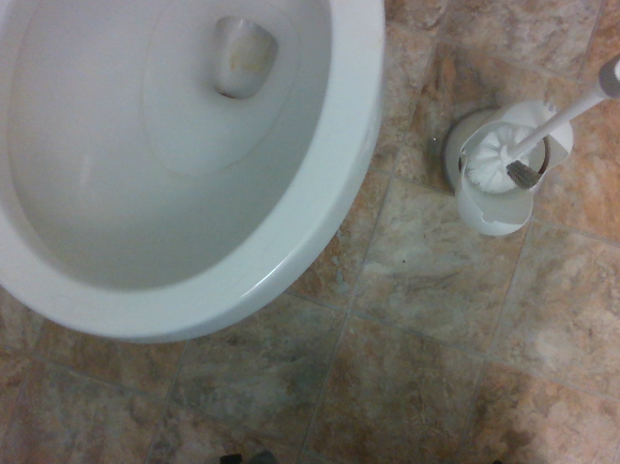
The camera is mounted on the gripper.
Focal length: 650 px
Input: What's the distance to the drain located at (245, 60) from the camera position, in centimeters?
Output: 79.4 cm
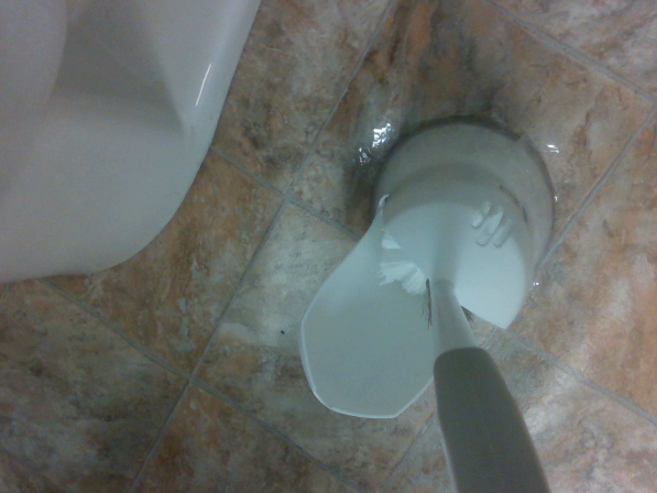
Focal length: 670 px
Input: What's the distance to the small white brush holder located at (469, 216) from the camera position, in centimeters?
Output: 33.5 cm
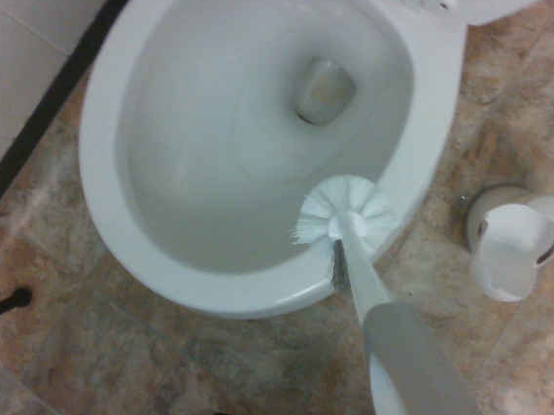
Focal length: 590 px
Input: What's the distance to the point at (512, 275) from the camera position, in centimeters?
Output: 76.0 cm
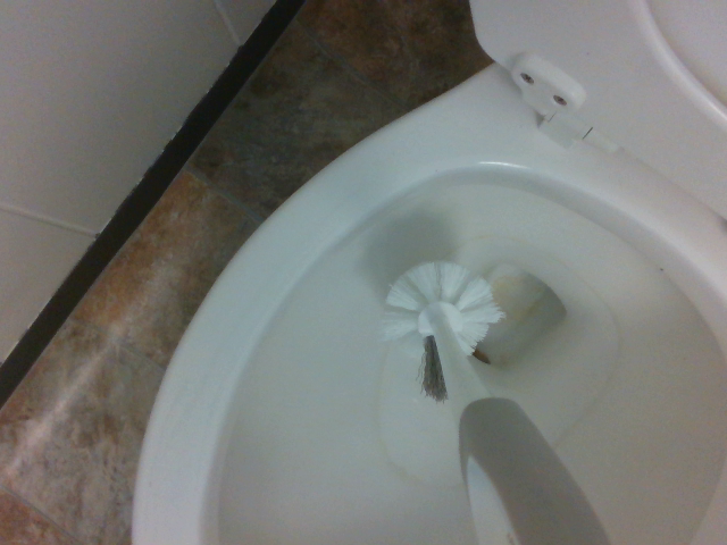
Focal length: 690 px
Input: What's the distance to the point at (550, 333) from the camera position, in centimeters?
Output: 61.5 cm
